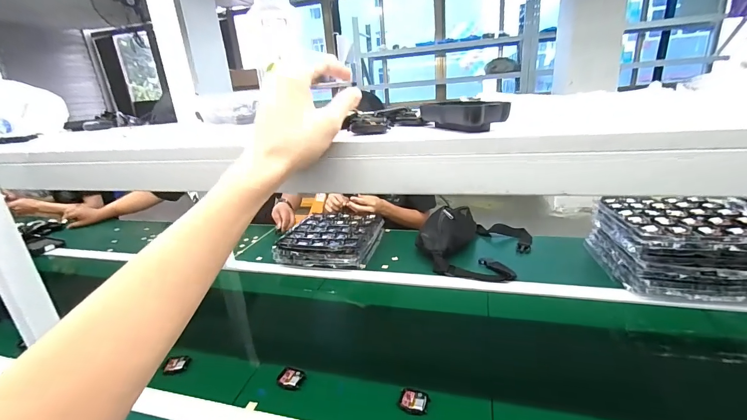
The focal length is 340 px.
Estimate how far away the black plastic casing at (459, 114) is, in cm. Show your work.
Edge pixels: (420, 115), (509, 115)
Physical span ≈ 9.2 cm
Span in the image = 509 - 420 = 89 px
Depth = focal length · physical span / span in the image = 340 · 9.2 / 89 = 35.1 cm
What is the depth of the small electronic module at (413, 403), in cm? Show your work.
Edge pixels: (399, 398), (428, 405)
Physical span ≈ 4.6 cm
Span in the image = √((428 - 399)² + (405 - 398)²) = 30 px
Depth = focal length · physical span / span in the image = 340 · 4.6 / 30 = 52.1 cm
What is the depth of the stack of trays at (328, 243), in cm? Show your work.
Edge pixels: (278, 238), (378, 243)
Physical span ≈ 31.7 cm
Span in the image = √((378 - 278)² + (243 - 238)²) = 100 px
Depth = focal length · physical span / span in the image = 340 · 31.7 / 100 = 107.8 cm
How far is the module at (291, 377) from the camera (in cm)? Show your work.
Edge pixels: (278, 374), (302, 383)
Physical span ≈ 4.3 cm
Span in the image = √((302 - 278)² + (383 - 374)²) = 26 px
Depth = focal length · physical span / span in the image = 340 · 4.3 / 26 = 56.2 cm
